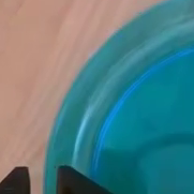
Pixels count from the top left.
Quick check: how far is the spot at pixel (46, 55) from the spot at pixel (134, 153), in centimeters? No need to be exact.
Around 6 cm
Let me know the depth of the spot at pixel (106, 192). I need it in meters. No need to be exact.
Around 0.09 m
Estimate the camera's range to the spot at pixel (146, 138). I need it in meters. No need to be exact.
Around 0.15 m
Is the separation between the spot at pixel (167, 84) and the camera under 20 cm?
Yes
